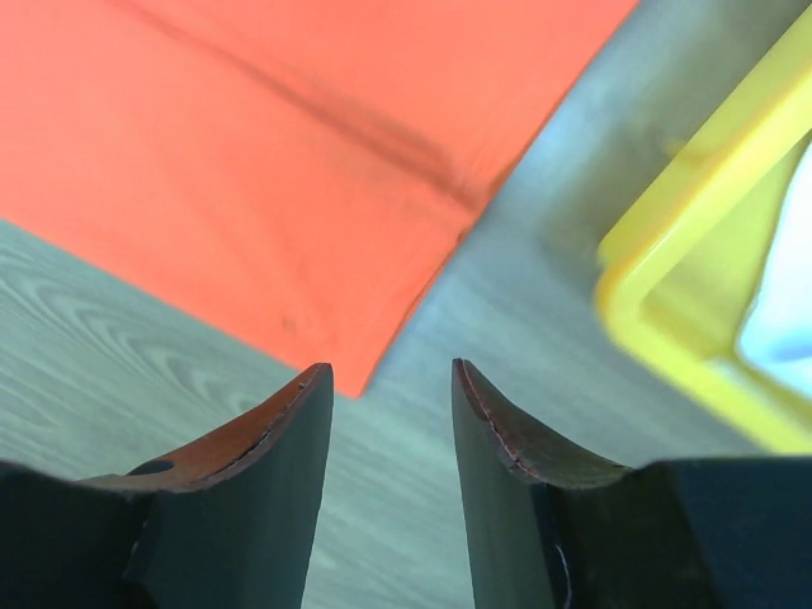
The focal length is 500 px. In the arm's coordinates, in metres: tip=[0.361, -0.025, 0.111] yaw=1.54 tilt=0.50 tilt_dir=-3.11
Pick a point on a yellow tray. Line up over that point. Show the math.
Yellow tray: pixel (733, 178)
Where the gripper would land: (403, 284)
Gap right in the image ~ 0.102 m
Gap up in the image ~ 0.053 m
Image right, in the arm's axes = (cos(yaw), sin(yaw)) = (cos(1.54), sin(1.54)) = (0.031, 1.000)
Image up, in the arm's axes = (-sin(yaw), cos(yaw)) = (-1.000, 0.031)
Move = gap right * image right + gap up * image up = 0.102 * (0.031, 1.000) + 0.053 * (-1.000, 0.031) = (-0.050, 0.104) m
Goal = tip + move = (0.361, -0.025) + (-0.050, 0.104) = (0.311, 0.079) m
Length of the move = sqrt((-0.050)**2 + 0.104**2) = 0.115 m
Lined up before moving (within 0.02 m)? 0.115 >= 0.02, so no
